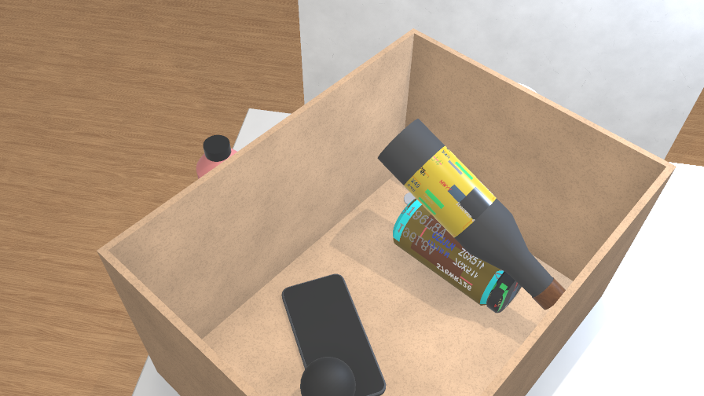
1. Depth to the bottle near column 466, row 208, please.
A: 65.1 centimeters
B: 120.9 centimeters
A
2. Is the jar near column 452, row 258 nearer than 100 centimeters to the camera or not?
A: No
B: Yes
B
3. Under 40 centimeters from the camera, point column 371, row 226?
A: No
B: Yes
A
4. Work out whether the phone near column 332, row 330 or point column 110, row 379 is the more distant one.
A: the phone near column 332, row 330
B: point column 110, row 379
B
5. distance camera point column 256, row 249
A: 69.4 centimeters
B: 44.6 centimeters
A
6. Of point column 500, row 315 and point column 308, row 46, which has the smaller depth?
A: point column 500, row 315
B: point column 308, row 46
A
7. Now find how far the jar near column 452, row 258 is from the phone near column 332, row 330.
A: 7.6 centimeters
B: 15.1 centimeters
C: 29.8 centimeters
B
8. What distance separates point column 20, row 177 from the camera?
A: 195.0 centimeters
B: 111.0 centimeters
A
